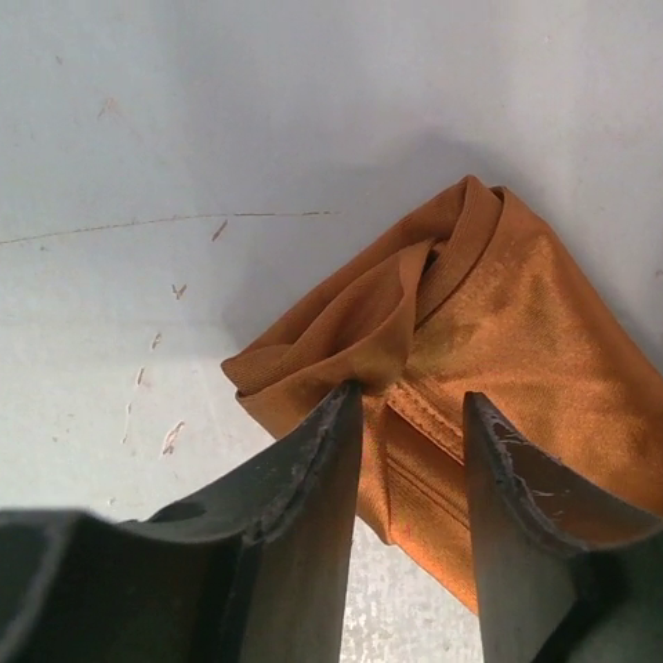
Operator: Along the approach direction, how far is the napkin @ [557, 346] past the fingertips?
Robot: Estimated 2.0 centimetres.
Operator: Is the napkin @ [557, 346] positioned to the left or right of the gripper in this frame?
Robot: I'm going with right.
